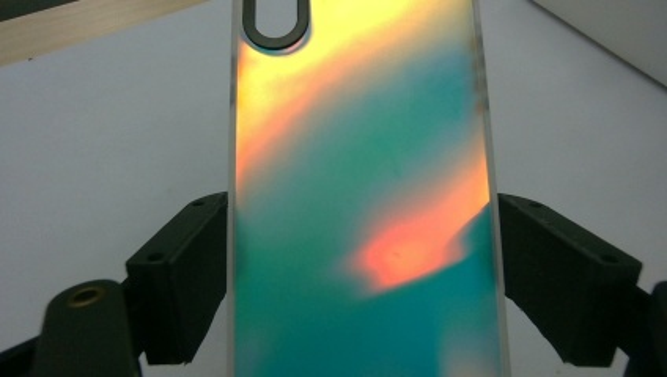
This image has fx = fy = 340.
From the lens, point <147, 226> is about 18.7cm away.
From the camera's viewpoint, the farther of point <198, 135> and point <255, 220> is point <198, 135>.
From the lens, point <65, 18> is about 29.9cm away.
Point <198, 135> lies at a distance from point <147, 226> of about 6.7cm.
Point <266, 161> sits 8.1cm from the camera.
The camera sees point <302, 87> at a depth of 8.3cm.
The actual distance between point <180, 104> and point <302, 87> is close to 18.2cm.
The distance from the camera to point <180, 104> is 23.3cm.
